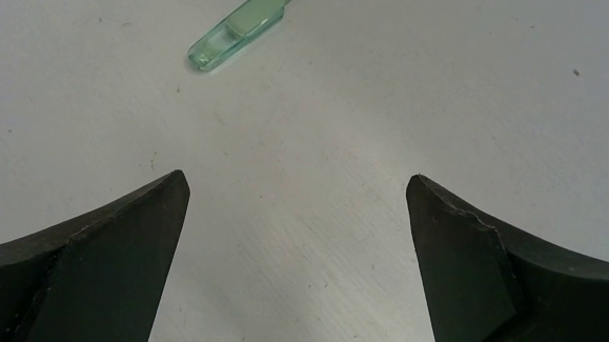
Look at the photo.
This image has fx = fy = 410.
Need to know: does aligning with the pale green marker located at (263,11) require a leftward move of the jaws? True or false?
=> true
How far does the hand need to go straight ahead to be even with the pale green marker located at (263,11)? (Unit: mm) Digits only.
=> 192
